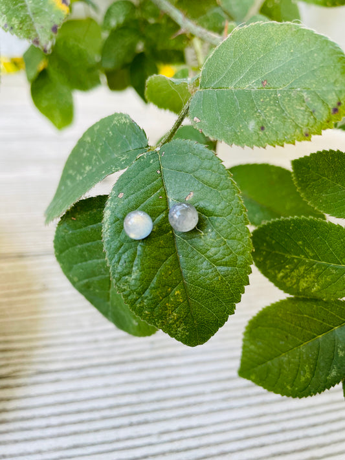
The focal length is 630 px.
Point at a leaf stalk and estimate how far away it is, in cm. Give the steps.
Location: (175, 125)
Edge pixels: (160, 146), (189, 99)
Span in the image = sqrt((189 - 160)^2 + (146 - 99)^2) = 55 px
Physical span ≈ 1.5 cm
Depth = focal length * physical span / span in the image = 630 * 1.5 / 55 = 17.2 cm
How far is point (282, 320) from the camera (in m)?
0.18
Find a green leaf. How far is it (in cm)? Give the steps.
Location: (177, 258)
Edge pixels: (169, 143), (190, 345)
Span in the image = sqrt((190 - 169)^2 + (345 - 143)^2) = 203 px
Physical span ≈ 4.8 cm
Depth = focal length * physical span / span in the image = 630 * 4.8 / 203 = 14.9 cm
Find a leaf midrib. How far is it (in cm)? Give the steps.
Location: (177, 254)
Edge pixels: (156, 152), (198, 342)
Span in the image = sqrt((198 - 156)^2 + (342 - 152)^2) = 195 px
Physical span ≈ 4.7 cm
Depth = focal length * physical span / span in the image = 630 * 4.7 / 195 = 15.2 cm
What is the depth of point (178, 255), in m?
0.15
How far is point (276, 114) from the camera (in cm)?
14.5
